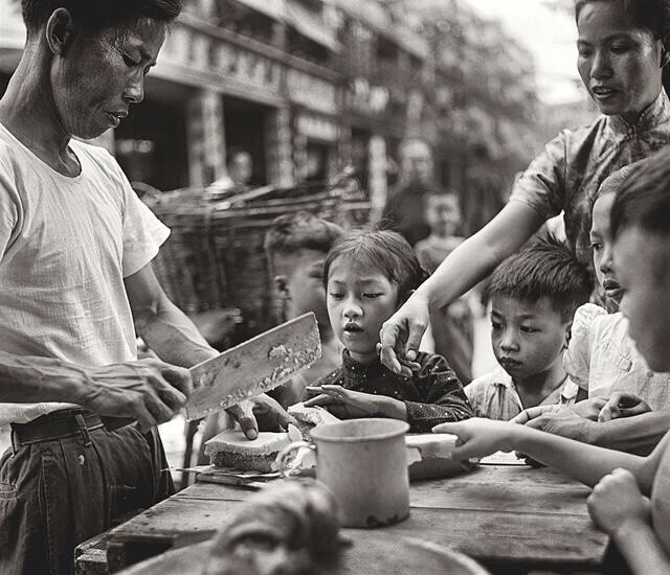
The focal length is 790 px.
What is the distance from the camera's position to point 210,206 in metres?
4.14

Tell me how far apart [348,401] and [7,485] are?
0.91m

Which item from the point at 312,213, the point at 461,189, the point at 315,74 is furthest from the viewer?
the point at 461,189

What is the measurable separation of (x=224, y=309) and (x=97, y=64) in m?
2.23

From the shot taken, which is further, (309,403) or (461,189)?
(461,189)

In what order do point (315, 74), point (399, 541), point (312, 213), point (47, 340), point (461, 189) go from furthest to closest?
point (461, 189) > point (315, 74) > point (312, 213) > point (47, 340) > point (399, 541)

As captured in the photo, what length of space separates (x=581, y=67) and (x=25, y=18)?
1633mm

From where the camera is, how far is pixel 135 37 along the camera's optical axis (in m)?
2.09

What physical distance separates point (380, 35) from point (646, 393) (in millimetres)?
15957

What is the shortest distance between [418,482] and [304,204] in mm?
2453

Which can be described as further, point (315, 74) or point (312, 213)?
point (315, 74)

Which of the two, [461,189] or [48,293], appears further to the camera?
[461,189]

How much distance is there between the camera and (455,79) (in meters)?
18.1

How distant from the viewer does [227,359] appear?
1.86m

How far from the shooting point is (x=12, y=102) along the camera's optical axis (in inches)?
81.4

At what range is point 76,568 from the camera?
179cm

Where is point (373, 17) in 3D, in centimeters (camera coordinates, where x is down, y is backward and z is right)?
(-561, -1648, 79)

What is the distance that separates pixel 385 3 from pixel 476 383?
15.1 meters

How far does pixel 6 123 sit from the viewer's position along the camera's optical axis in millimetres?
2045

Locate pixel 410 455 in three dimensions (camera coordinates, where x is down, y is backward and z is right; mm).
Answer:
(373, -1766, 169)

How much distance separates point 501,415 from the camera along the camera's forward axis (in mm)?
2957

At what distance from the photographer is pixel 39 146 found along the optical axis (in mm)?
2074

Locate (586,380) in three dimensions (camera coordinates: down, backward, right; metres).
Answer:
(0.30, -2.59, 0.82)
